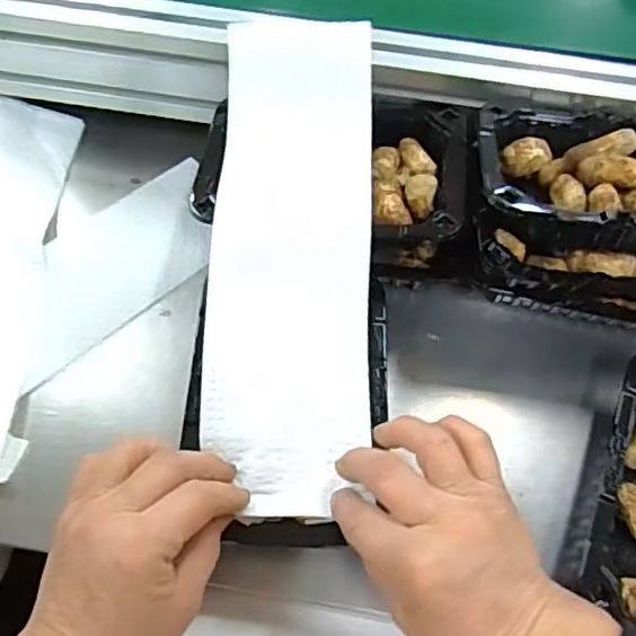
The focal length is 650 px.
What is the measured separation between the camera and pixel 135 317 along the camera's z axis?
1.597 feet

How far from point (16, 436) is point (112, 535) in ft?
0.557

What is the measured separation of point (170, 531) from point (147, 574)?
21mm

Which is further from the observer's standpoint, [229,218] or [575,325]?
[575,325]

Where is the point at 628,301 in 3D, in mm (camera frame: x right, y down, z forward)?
(228, -12, 475)

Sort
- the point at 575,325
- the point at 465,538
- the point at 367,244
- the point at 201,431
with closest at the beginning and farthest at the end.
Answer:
1. the point at 465,538
2. the point at 201,431
3. the point at 367,244
4. the point at 575,325

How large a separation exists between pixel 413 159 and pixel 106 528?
0.329 metres

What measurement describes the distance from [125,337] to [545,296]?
0.305m

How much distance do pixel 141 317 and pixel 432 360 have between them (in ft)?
0.719

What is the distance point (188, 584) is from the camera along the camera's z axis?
0.323 meters

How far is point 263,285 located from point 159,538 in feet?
0.581

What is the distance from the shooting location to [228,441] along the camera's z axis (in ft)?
1.253

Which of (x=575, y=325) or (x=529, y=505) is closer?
(x=529, y=505)

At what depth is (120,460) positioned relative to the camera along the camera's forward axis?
1.102 ft

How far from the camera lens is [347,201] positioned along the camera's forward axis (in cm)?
44.0

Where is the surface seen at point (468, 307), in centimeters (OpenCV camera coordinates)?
(11.7, -0.8, 50.4)

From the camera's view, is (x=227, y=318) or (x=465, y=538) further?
(x=227, y=318)

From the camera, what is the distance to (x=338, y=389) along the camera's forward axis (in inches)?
15.88

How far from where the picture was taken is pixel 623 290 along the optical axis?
0.472 metres

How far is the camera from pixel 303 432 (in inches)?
15.40

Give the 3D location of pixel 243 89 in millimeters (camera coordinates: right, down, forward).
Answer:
(-55, -167, 474)

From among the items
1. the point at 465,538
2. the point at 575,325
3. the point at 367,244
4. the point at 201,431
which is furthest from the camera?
the point at 575,325

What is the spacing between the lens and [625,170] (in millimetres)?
414
